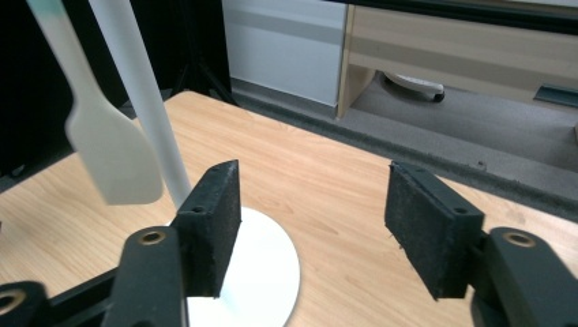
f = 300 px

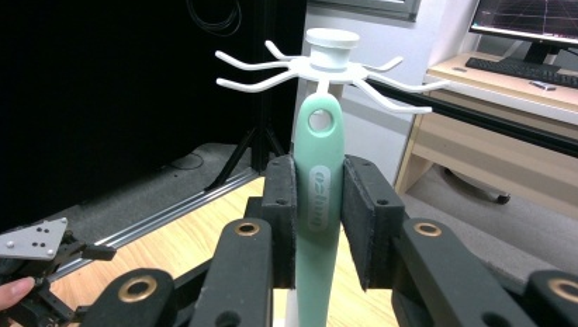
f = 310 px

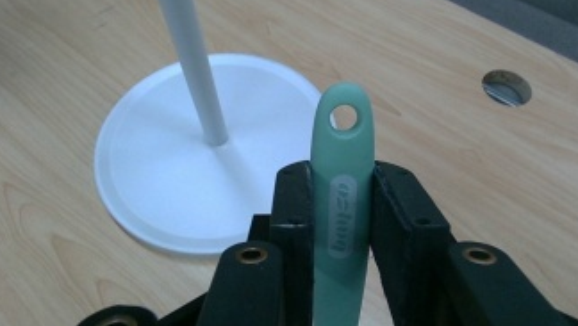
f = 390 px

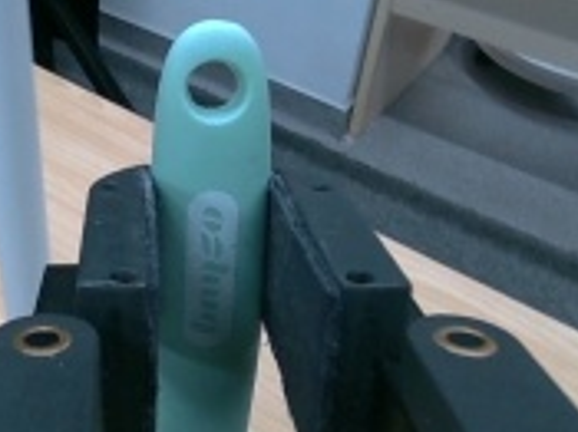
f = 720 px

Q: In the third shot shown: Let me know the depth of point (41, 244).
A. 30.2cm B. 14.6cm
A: A. 30.2cm
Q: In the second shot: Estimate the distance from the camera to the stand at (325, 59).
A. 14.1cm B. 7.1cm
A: A. 14.1cm
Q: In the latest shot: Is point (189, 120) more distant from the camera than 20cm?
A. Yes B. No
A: B. No
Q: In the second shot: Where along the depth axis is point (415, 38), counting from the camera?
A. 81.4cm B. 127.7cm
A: B. 127.7cm
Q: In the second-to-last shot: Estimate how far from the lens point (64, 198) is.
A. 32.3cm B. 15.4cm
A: A. 32.3cm
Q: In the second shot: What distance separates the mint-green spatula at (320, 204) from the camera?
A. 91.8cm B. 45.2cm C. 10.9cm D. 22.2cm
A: C. 10.9cm
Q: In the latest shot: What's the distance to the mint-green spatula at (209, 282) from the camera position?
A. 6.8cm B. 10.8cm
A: B. 10.8cm
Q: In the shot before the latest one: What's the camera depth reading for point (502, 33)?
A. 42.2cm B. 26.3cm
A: A. 42.2cm
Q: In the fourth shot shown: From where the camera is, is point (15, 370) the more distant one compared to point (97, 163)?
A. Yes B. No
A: B. No
